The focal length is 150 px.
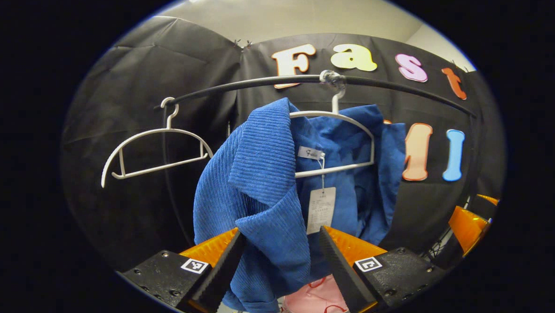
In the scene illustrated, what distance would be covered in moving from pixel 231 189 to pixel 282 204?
4.9 cm

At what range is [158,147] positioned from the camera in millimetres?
391

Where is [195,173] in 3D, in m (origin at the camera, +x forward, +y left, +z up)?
(0.641, 0.392, -0.088)

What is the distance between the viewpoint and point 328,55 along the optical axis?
593mm

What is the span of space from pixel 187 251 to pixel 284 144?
13.0 cm

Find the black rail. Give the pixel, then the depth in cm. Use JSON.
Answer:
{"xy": [244, 85], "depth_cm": 23.6}

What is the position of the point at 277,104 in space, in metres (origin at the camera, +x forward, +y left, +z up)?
(0.156, 0.000, 0.064)

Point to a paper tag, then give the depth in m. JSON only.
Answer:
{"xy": [321, 210], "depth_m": 0.218}

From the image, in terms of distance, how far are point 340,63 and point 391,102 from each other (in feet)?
1.074

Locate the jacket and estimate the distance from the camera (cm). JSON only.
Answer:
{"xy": [267, 197], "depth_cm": 11.9}

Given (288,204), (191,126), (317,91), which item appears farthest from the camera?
(317,91)

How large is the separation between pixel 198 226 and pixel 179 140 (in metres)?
0.523

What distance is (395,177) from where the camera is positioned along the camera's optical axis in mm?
189

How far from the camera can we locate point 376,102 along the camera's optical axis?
0.540 metres

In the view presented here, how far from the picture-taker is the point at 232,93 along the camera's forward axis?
781 millimetres

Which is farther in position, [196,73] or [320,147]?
[196,73]

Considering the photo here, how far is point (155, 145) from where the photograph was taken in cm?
37.9

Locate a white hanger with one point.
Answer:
(337, 127)

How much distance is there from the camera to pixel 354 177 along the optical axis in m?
0.275

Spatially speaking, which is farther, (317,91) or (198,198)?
(317,91)

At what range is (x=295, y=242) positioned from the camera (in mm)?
126
